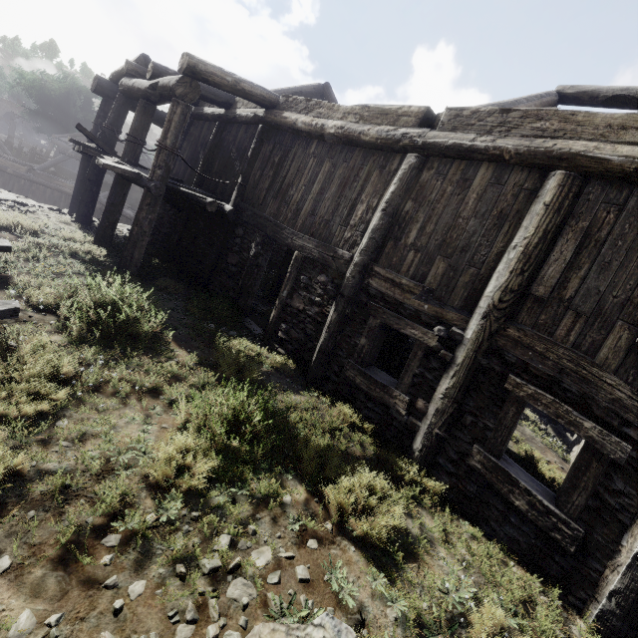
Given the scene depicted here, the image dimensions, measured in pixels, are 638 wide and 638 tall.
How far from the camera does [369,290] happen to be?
19.5 feet

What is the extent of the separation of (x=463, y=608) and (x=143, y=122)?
11.4m

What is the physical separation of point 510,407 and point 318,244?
4555 millimetres

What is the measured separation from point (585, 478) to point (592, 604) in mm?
1373

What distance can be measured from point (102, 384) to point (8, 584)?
2.37 m

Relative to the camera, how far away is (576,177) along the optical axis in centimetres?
415

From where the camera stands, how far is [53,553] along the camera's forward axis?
232 cm

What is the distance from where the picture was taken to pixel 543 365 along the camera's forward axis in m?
4.17

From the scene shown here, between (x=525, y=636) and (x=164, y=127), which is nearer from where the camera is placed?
(x=525, y=636)

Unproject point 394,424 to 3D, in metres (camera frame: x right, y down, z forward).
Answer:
(1.26, 1.76, 5.33)

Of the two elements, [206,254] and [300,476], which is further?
[206,254]

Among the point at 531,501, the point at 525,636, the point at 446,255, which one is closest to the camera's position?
the point at 525,636

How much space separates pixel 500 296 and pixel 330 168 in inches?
177

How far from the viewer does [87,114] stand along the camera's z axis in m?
46.3

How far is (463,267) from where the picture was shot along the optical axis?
5000mm

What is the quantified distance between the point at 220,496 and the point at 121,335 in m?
3.24

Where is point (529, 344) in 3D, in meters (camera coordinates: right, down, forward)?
(2.84, 0.34, 4.29)

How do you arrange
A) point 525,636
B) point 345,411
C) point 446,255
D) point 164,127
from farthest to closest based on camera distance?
1. point 164,127
2. point 345,411
3. point 446,255
4. point 525,636

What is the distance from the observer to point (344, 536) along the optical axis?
344 centimetres

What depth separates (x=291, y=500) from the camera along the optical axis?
3.57m

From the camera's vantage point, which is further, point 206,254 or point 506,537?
point 206,254

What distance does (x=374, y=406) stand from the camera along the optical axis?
5602 millimetres

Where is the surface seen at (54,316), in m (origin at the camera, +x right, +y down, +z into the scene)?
(-4.27, -0.04, 5.14)
